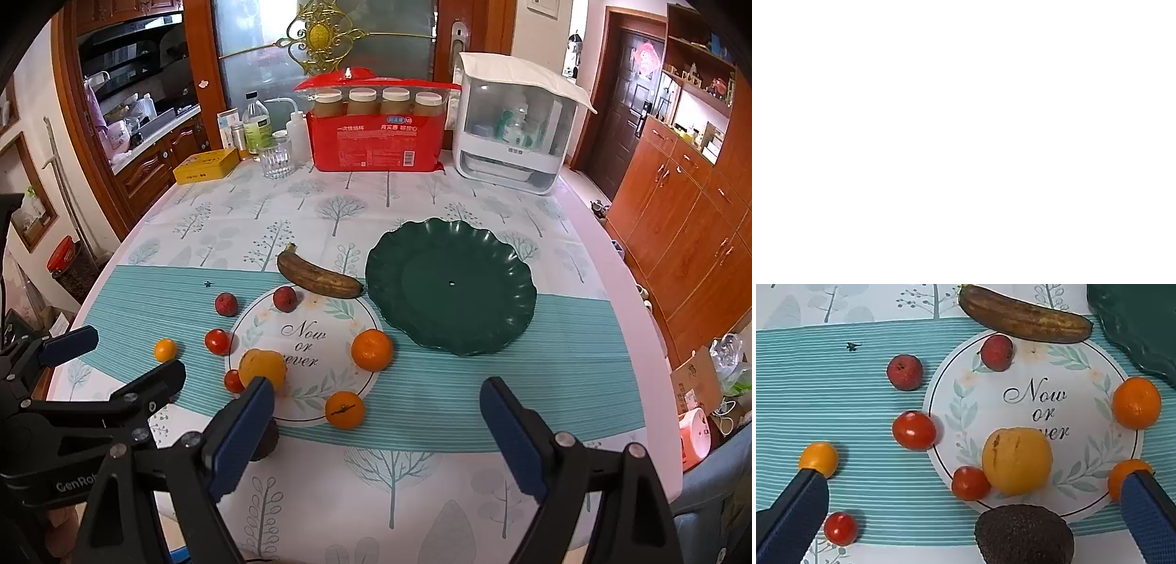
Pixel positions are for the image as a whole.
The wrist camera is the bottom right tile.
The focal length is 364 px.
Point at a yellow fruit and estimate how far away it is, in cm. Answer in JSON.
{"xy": [1018, 461], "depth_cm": 24.7}
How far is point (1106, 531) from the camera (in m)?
0.261
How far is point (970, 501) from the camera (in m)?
0.279
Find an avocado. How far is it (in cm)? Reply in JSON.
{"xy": [1024, 548], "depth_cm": 20.7}
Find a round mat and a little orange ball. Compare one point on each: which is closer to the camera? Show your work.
Round mat: at (1034, 385), depth ≈ 33.7 cm
Little orange ball: at (819, 458), depth ≈ 27.4 cm
Depths: 27.4 < 33.7
Closer: little orange ball
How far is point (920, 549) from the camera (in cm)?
25.8
